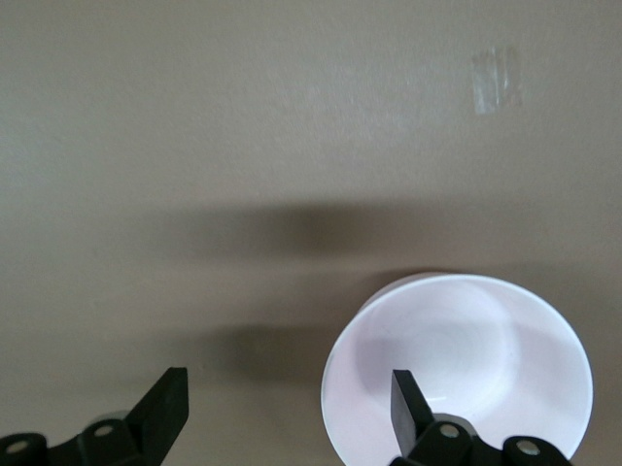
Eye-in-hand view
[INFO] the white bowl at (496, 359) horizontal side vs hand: right
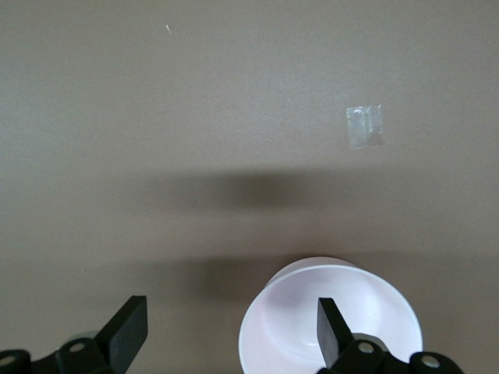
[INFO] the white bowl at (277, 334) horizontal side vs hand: right
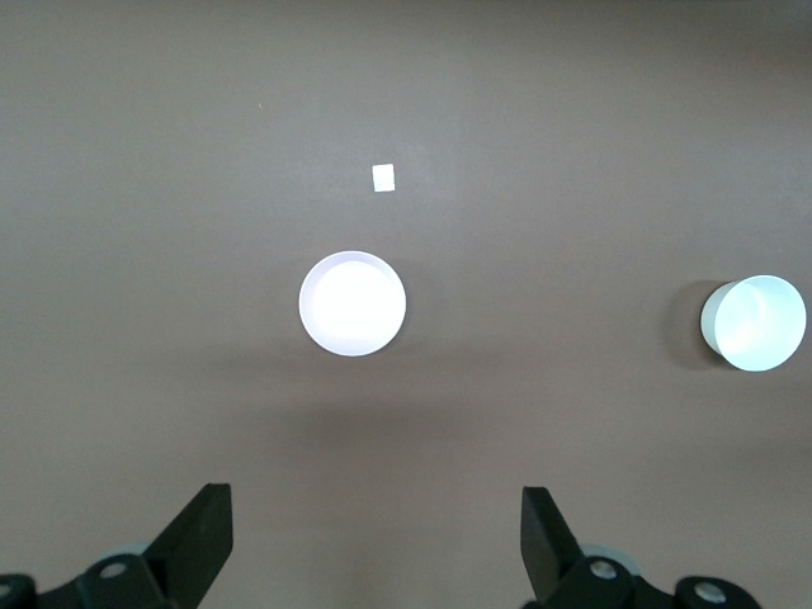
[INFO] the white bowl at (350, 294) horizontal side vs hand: left
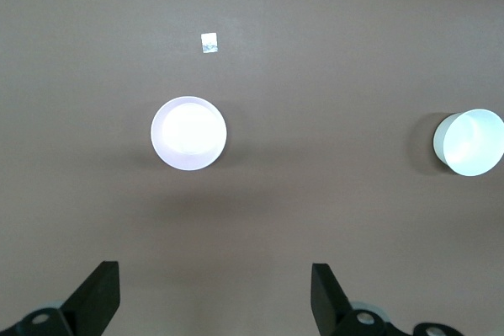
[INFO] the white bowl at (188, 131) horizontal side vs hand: left
